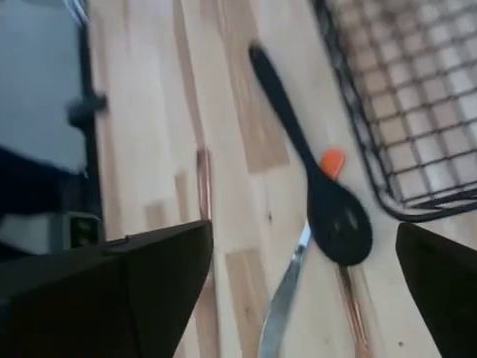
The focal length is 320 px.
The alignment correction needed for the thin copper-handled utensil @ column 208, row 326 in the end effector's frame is 8.0 centimeters to the left and 19.7 centimeters down.
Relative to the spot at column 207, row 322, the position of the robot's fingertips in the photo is higher.
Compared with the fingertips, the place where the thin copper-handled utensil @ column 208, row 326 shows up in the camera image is lower.
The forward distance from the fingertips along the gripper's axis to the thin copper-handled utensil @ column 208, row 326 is 15.7 centimeters.
